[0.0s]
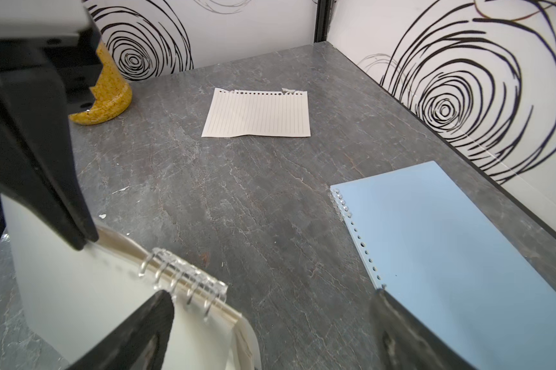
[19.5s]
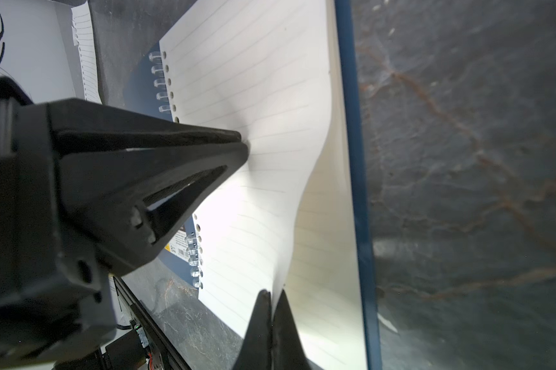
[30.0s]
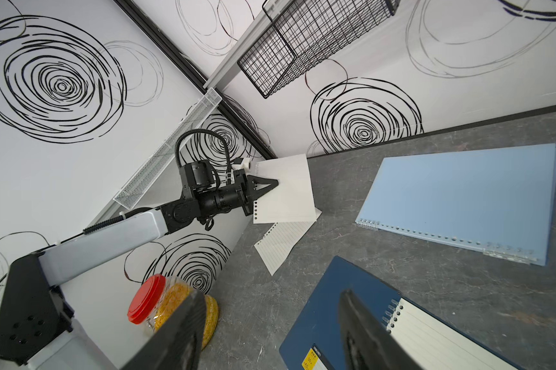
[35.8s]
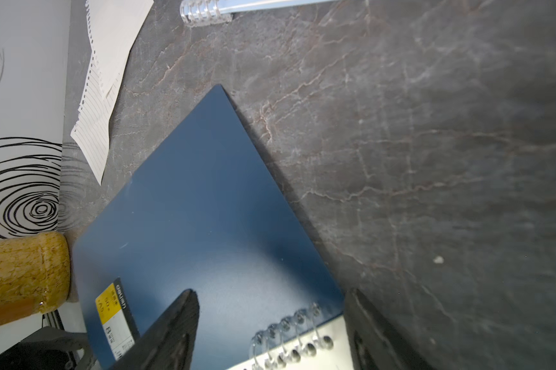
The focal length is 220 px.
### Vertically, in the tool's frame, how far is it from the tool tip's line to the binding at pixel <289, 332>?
down 26 millimeters

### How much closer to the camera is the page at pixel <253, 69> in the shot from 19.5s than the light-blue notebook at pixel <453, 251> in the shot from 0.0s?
155 millimeters

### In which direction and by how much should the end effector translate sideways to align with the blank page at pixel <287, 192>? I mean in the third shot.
right 34 millimeters

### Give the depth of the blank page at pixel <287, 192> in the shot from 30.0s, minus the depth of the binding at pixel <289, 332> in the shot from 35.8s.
409 millimeters

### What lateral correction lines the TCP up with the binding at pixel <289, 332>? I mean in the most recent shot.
right 9 millimeters

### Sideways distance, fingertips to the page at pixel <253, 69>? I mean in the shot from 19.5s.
left 10 millimeters

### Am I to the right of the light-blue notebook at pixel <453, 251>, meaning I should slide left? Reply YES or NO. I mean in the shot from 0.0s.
NO

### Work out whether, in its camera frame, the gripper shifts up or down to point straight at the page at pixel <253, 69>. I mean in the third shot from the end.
up

